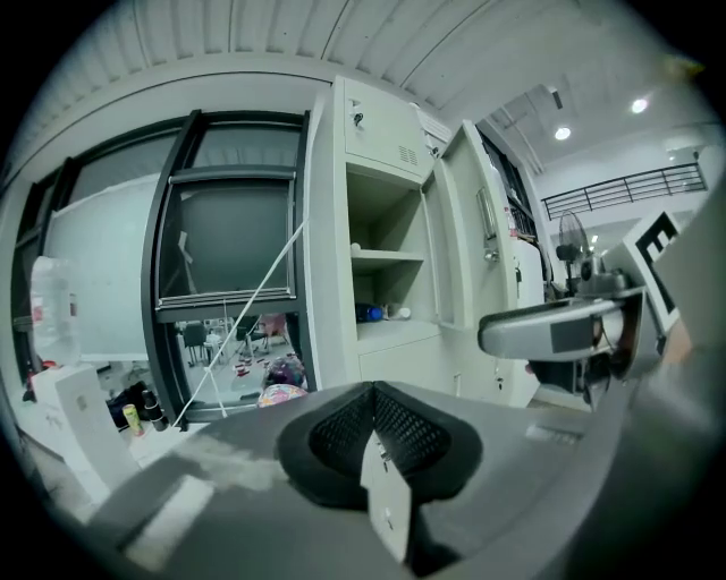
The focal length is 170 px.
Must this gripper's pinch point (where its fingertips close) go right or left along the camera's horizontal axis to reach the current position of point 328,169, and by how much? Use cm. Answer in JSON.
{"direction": "left", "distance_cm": 11.0}

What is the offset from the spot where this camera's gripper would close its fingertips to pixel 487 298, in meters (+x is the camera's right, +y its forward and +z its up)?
(0.204, 0.162, 0.047)

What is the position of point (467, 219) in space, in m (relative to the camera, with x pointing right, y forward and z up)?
(0.198, 0.298, 0.152)

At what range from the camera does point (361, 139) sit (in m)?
0.366

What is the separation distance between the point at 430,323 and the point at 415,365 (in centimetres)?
12.6

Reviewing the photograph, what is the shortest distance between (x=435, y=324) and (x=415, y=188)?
1.347 feet

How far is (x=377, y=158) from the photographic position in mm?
383

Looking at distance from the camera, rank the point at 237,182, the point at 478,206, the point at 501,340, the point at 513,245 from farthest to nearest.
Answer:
the point at 237,182 > the point at 513,245 > the point at 478,206 > the point at 501,340

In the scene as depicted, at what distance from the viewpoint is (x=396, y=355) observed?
37.7 centimetres

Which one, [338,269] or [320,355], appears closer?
[338,269]

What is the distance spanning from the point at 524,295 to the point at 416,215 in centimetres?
72.8

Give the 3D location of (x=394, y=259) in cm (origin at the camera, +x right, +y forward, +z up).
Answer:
(7.2, 47.5, 9.9)

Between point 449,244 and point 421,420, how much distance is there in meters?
0.369

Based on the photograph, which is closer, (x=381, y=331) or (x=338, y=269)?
(x=338, y=269)

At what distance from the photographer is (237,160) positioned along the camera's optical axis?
2.873 feet

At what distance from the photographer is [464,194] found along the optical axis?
0.966 feet

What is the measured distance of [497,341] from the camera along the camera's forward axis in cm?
10.7

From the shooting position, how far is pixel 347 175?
389mm

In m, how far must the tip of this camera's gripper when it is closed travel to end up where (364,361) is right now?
0.248

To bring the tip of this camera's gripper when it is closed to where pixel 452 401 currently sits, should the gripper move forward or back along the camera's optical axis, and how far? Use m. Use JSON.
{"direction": "back", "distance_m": 0.040}

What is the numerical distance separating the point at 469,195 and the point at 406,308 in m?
0.376

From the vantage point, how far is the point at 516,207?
9.556ft

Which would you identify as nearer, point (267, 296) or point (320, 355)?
point (320, 355)

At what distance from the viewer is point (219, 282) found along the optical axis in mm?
855

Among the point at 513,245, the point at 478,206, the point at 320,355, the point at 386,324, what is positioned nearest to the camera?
the point at 478,206

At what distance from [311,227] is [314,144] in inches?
16.22

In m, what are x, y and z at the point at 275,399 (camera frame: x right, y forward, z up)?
(-0.420, 0.645, -0.470)
